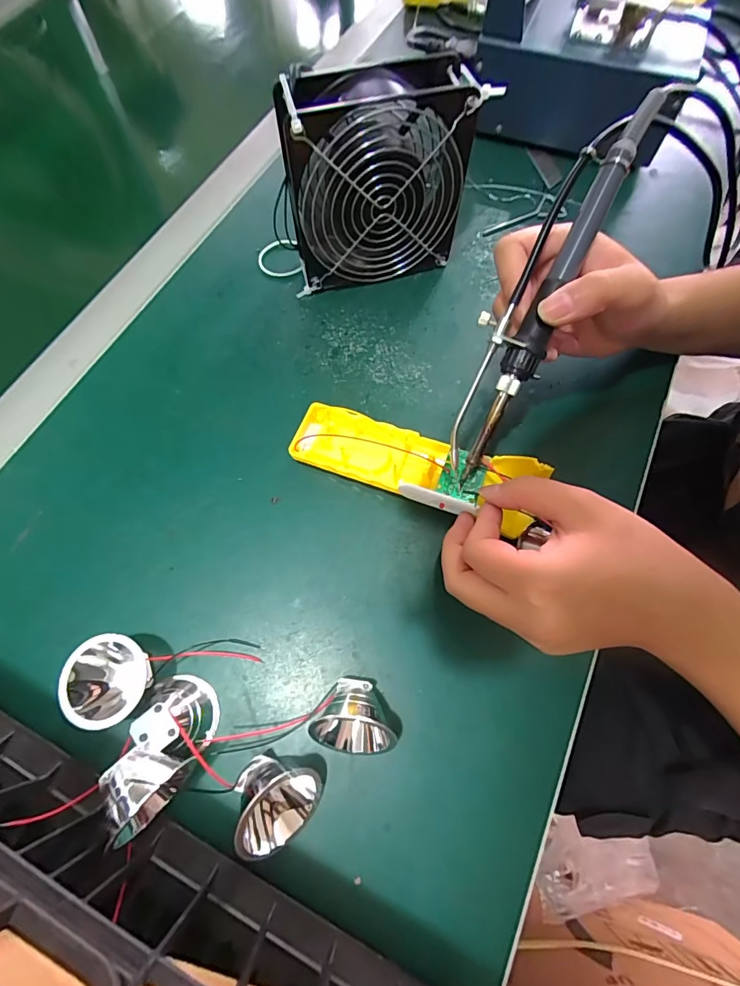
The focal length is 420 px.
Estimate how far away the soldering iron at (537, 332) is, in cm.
22.8
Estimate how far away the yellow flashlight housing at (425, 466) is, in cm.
27.3
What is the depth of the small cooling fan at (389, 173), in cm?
30.0
